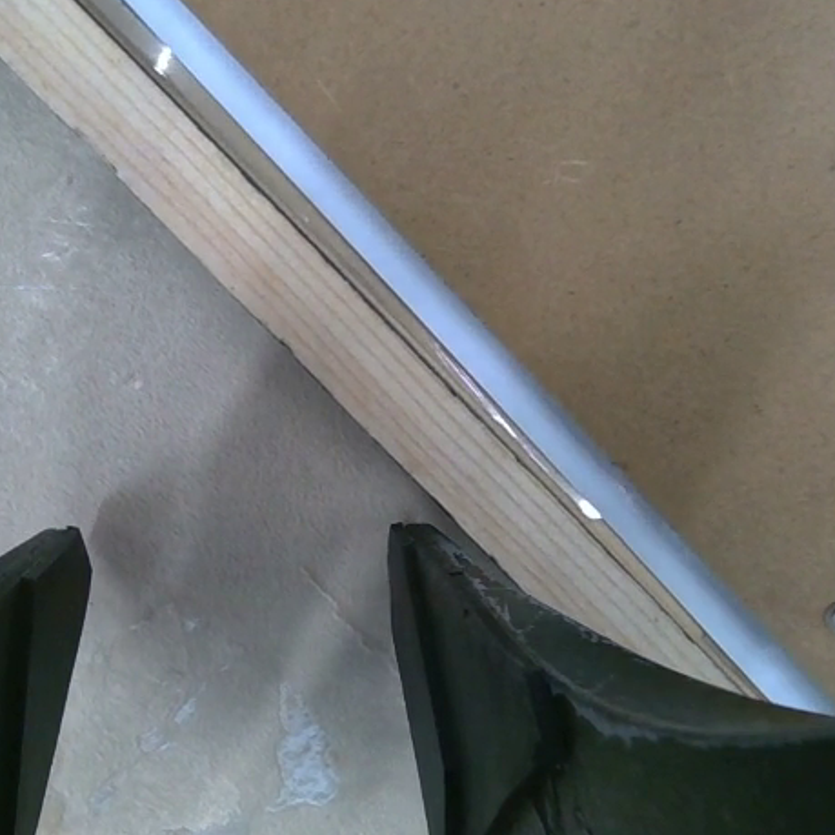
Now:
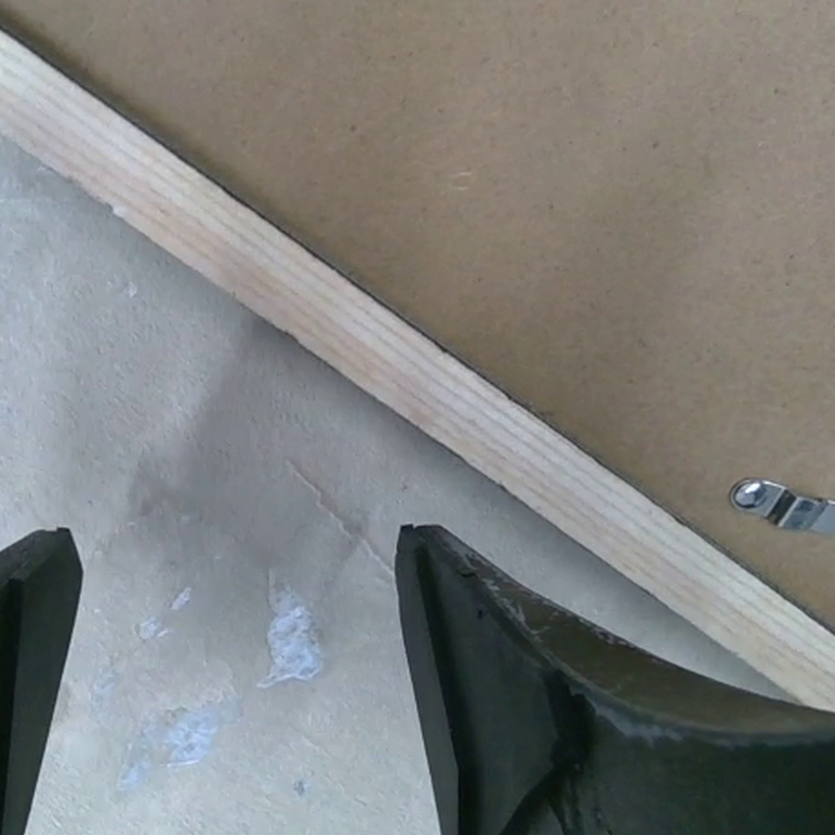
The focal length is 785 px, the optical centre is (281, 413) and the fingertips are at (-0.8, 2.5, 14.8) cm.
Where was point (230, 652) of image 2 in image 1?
[237, 771]
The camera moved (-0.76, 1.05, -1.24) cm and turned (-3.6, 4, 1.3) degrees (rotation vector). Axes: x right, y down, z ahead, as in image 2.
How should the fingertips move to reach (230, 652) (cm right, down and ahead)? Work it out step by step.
Same point in image 1: (237, 771)
Lens distortion: small
Corrected for the turn = (237, 771) rotated by (3.6, -4, -1.3) degrees = (191, 716)
Disparity in y = 716 − 652 = 64 px
Pixels from centre = 716 − 413 = 303 px
Depth = (focal length × move down − pixels from centre × move ahead) / disparity = (785 × 1.05 − 303 × (-1.24)) / 64 = (824.25 − (-375.72)) / 64 = 1199.97 / 64 = 18.7 cm
Right of the camera = (x − centre x) × depth / focal length = (230 − 281) × 18.7 / 785 = -1.2 cm
Down from the camera = (y − centre y) × depth / focal length = (652 − 413) × 18.7 / 785 = 5.7 cm
Offset = (right, down, depth) − fingertips = (-1.2, 5.7, 18.7) − (-0.8, 2.5, 14.8) = (-0.4, 3.2, 3.9) cm
If I closed now, would that point be between the fingertips? no
